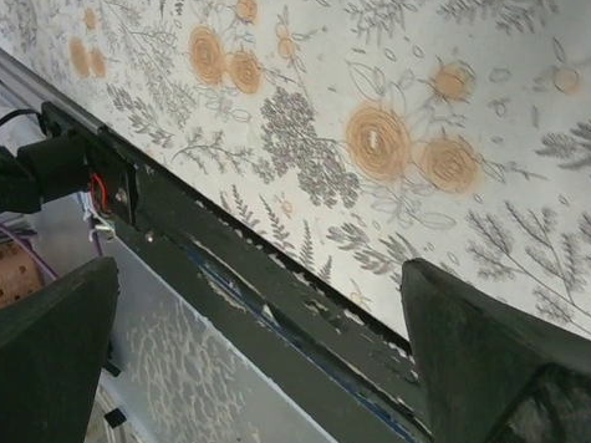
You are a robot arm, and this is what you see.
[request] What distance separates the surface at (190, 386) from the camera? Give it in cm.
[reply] 58.2 cm.
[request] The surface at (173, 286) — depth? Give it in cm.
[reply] Its depth is about 51.9 cm.
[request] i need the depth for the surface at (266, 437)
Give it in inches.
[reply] About 19.4 in from the camera.
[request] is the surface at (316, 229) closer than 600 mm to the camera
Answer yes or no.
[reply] yes
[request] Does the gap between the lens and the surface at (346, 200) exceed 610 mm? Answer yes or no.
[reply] no
